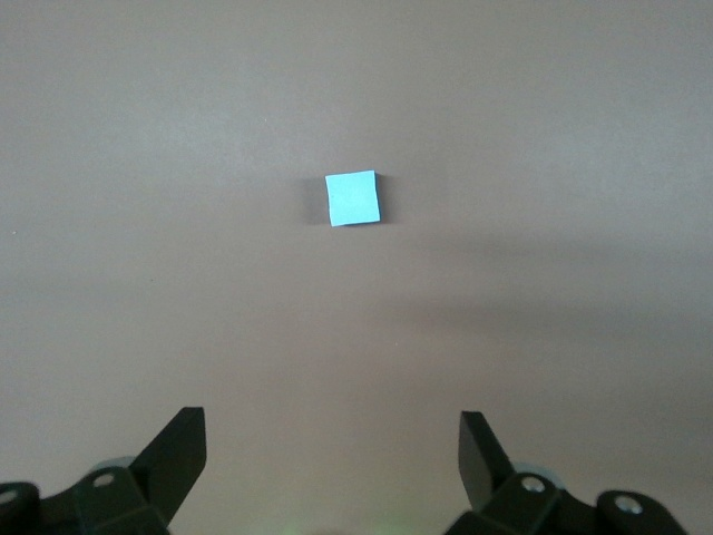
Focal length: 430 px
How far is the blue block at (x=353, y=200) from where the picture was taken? It's roughly 0.51 m from the lens.
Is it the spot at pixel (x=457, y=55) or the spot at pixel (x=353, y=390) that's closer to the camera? That would be the spot at pixel (x=457, y=55).
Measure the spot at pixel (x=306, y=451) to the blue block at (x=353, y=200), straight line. Close to 0.39 m.
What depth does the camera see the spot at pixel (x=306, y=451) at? Roughly 0.65 m from the viewpoint.
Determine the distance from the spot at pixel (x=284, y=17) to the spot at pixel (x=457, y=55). Roughly 0.22 m.
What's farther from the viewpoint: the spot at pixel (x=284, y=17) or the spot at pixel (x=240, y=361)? It's the spot at pixel (x=240, y=361).
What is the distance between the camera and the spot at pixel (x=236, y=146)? Close to 0.56 m.
